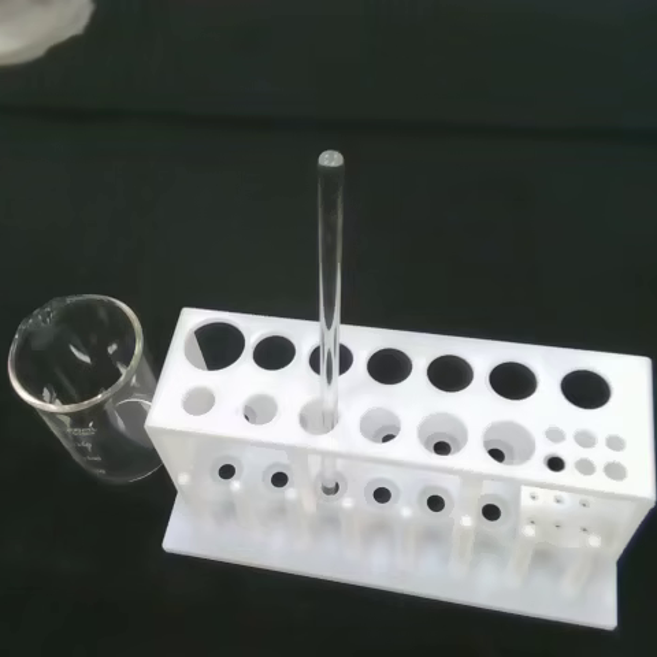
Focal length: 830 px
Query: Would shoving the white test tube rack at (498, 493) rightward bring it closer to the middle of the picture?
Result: No.
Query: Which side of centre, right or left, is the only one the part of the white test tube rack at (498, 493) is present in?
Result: Right.
